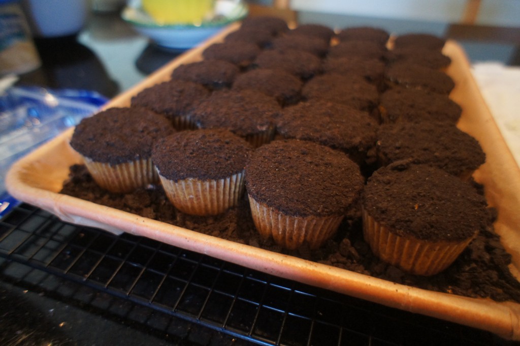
The camera sees the cupcake in paper liner at (419, 216) at a depth of 0.224 m.
The camera is separated from the surface at (228, 111) by 0.307 m.
From where the picture was taken, the row of cupcakes at (298, 162) is about 0.254 m away.
The estimated depth of the surface at (31, 174) from the camera is 0.273 m.
The paper cupcake liner at (411, 249) sits 0.229 m from the camera.
